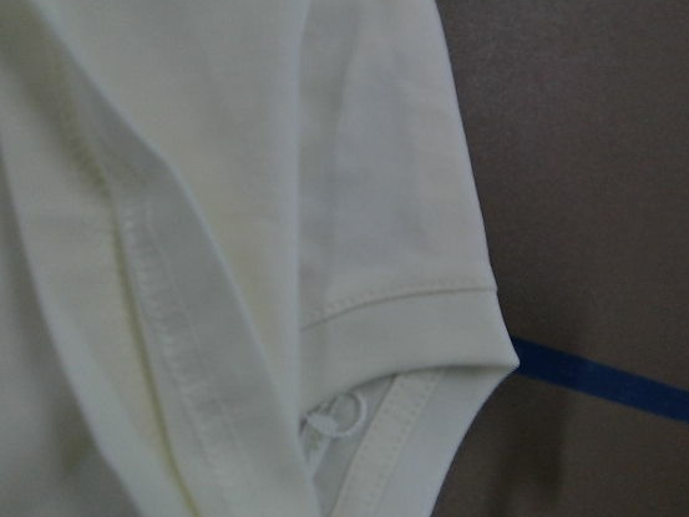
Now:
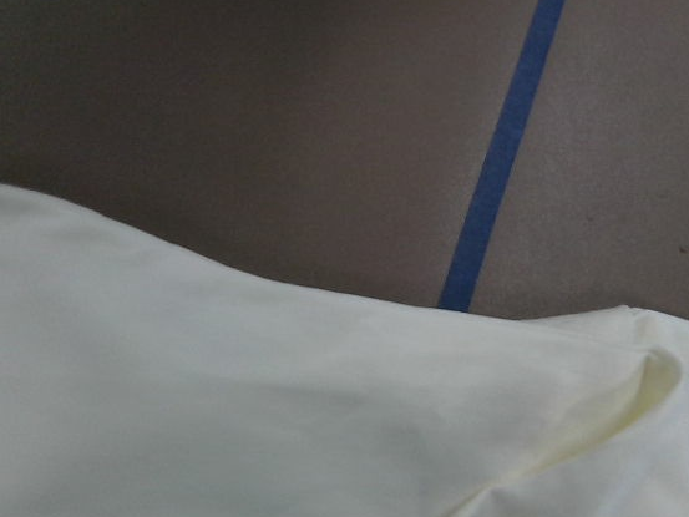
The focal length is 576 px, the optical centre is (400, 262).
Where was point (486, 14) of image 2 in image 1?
out of view
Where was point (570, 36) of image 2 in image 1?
out of view
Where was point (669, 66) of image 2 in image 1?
out of view
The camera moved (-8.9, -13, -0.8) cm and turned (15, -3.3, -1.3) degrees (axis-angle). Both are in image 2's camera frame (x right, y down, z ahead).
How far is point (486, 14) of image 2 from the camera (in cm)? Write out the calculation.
Match in image 1: out of view, so can't triangulate
Depth by eye: about 21.3 cm
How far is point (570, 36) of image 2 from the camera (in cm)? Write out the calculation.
Match in image 1: out of view, so can't triangulate
Depth by eye: about 21.9 cm
